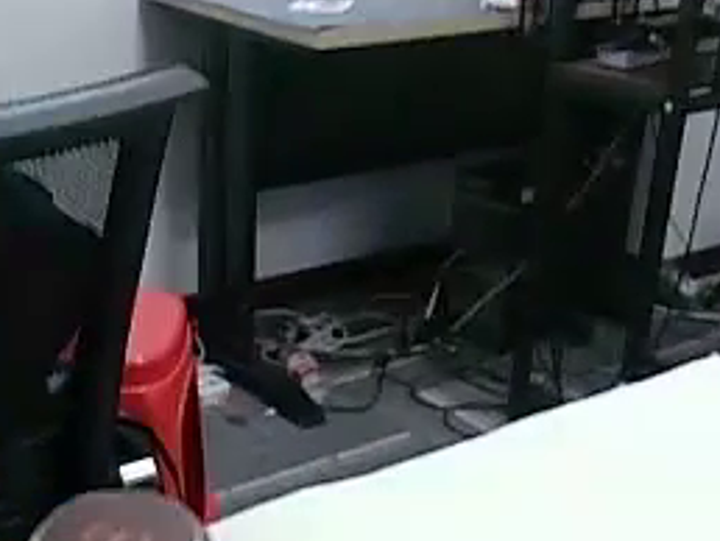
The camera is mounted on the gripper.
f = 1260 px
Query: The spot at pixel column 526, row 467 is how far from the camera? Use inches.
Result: 27.6 inches
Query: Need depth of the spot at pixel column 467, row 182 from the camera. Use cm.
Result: 297.3 centimetres
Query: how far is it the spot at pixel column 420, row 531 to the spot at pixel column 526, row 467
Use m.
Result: 0.092 metres
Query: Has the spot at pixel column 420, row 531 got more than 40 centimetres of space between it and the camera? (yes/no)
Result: Yes
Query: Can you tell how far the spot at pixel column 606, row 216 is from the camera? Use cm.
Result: 277.0 centimetres
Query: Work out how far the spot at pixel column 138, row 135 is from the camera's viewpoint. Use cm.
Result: 70.5 centimetres
